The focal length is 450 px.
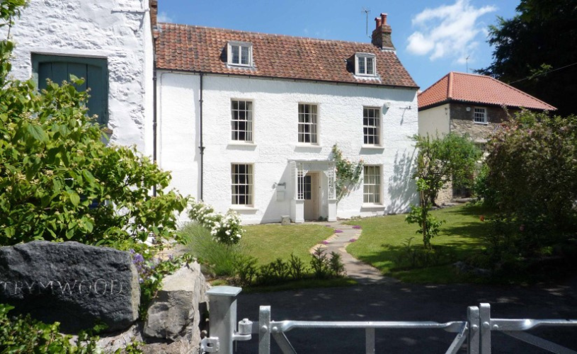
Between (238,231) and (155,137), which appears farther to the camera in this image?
(155,137)

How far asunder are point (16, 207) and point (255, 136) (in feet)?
50.6

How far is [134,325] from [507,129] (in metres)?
13.2

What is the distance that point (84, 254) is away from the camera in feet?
10.6

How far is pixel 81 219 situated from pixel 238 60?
52.8 feet

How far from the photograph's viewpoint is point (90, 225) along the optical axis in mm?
3602

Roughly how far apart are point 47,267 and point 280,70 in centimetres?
1703

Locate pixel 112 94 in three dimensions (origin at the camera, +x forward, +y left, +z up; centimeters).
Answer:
(872, 342, 160)

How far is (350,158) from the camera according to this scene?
20391 millimetres

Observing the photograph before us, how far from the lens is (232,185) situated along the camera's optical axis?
18.7 m

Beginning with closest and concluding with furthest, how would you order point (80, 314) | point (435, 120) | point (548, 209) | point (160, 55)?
point (80, 314)
point (548, 209)
point (160, 55)
point (435, 120)

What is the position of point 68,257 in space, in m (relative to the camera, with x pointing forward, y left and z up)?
(3.21, 1.57, -0.57)

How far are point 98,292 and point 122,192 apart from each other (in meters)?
1.17

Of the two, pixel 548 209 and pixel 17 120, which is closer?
pixel 17 120

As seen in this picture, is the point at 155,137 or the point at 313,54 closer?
the point at 155,137

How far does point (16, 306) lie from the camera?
3197 millimetres

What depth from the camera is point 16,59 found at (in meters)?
8.23

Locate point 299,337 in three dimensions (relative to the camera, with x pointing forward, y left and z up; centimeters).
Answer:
(543, -14, -194)

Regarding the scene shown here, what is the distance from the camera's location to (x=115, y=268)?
3.25 metres

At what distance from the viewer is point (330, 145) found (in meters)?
20.1

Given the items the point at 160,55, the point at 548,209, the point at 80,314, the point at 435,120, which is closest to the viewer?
the point at 80,314

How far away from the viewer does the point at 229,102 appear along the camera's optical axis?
1841 centimetres

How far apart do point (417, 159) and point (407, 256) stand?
38.6 feet
